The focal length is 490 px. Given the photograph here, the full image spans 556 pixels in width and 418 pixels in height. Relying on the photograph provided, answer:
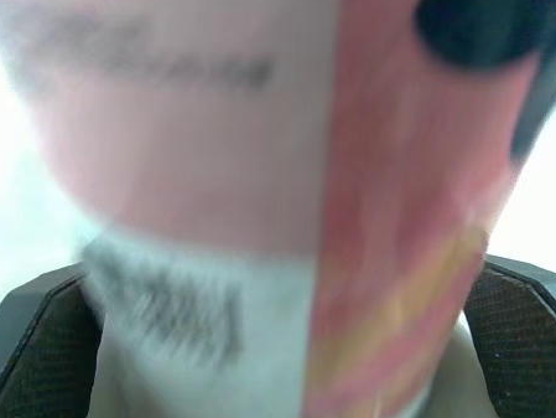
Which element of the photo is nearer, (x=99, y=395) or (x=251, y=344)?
(x=251, y=344)

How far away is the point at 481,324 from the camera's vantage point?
86 millimetres

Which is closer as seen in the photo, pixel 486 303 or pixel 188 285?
pixel 188 285

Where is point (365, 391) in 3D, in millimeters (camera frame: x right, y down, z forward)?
(12, 25, 67)

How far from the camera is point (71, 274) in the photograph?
78 mm

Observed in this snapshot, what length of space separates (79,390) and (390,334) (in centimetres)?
5.1

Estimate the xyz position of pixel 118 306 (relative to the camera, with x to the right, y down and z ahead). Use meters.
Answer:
(-0.021, 0.013, 0.063)

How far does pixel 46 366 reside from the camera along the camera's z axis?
0.066 m

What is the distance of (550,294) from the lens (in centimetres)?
7.0

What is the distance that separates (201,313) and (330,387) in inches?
0.81

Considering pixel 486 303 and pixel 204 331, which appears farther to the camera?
pixel 486 303

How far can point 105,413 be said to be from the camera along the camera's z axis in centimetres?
8.3

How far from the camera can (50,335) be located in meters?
0.067

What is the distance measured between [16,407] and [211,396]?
0.081 ft

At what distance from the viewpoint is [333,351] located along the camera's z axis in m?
0.059

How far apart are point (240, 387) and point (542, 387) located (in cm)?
4.3

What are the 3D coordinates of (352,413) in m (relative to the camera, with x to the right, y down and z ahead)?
(0.010, 0.029, 0.068)

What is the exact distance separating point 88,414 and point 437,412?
0.061m

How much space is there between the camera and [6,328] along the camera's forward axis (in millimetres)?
64

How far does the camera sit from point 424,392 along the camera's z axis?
0.277ft

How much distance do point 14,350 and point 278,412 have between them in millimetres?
36
